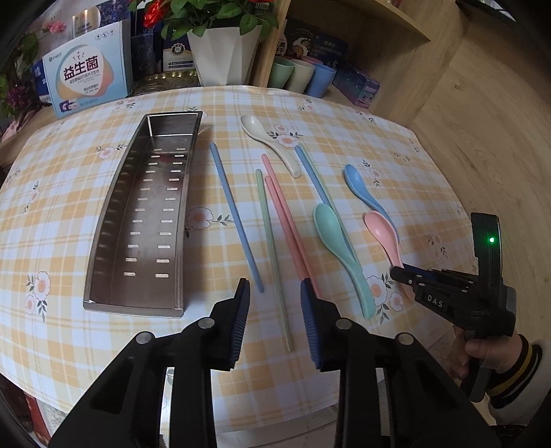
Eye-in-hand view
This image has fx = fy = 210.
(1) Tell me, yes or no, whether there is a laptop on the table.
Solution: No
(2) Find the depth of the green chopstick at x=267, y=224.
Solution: 0.246 m
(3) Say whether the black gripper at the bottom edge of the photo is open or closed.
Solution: Open
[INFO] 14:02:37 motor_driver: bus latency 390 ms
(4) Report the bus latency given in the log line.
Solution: The bus latency is 390 ms.
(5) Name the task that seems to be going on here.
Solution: Sorting utensils into a tray
